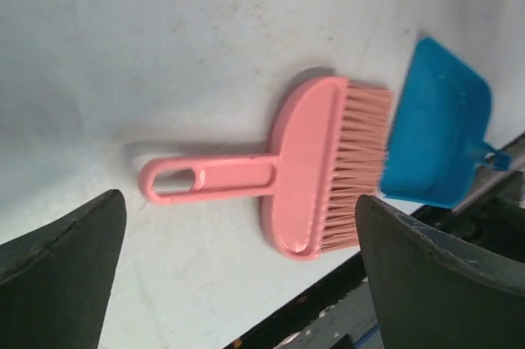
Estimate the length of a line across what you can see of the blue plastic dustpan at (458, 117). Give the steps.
Physical span ≈ 12.2 cm
Edge pixels: (434, 205), (472, 70)
Apparent span = √((472 - 434)² + (205 - 70)²) = 140 px
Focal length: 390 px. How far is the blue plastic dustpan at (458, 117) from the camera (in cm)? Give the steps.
Depth = focal length × physical span / apparent span = 390 × 12.2 / 140 = 34.0 cm
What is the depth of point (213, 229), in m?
0.22
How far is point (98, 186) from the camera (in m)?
0.17
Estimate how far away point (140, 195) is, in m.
0.18
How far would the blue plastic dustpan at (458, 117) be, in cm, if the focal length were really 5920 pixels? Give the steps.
Depth = focal length × physical span / apparent span = 5920 × 12.2 / 140 = 515.9 cm
